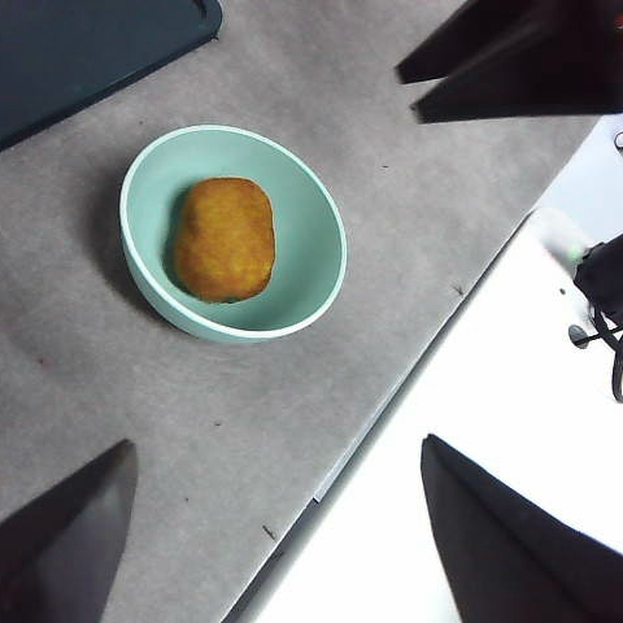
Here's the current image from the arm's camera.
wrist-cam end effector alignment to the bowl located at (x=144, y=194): left: 2.8 in and up: 0.8 in
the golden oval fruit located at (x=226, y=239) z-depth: 12.0 in
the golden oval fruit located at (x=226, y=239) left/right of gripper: left
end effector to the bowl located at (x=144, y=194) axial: 8.0 in
